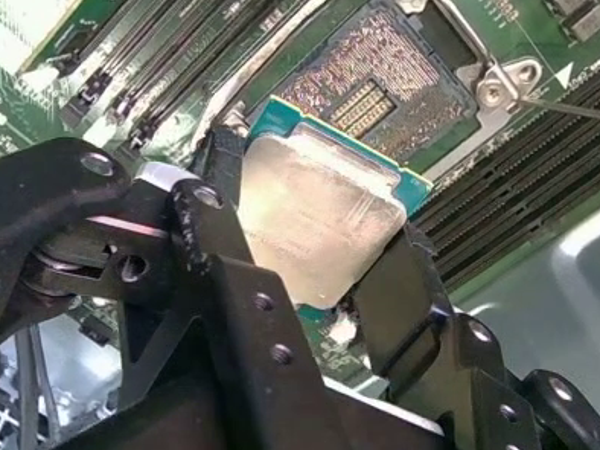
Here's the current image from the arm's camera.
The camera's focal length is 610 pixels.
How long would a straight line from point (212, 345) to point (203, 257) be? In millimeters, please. 17
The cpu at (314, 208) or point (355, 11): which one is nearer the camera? cpu at (314, 208)
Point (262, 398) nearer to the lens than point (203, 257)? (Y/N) Y
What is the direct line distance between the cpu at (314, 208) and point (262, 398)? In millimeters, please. 78
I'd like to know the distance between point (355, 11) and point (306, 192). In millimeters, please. 75
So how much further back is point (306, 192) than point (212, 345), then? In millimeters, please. 60
